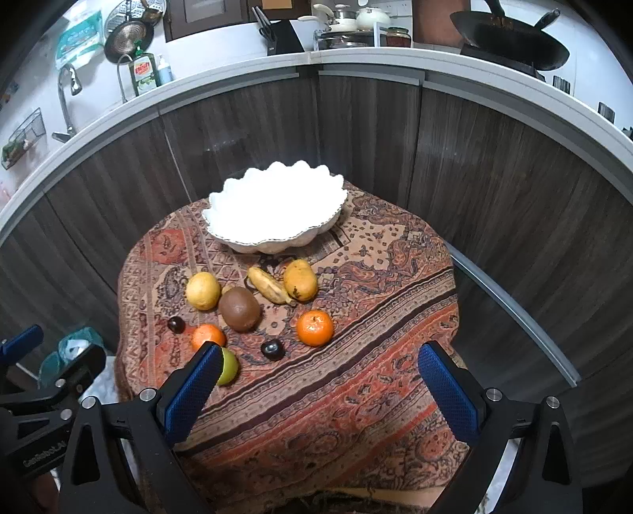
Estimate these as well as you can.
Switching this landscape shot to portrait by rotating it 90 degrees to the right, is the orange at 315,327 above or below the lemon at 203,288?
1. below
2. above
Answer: 1. below
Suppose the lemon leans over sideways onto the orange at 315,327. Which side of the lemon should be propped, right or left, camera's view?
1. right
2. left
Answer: 1. right
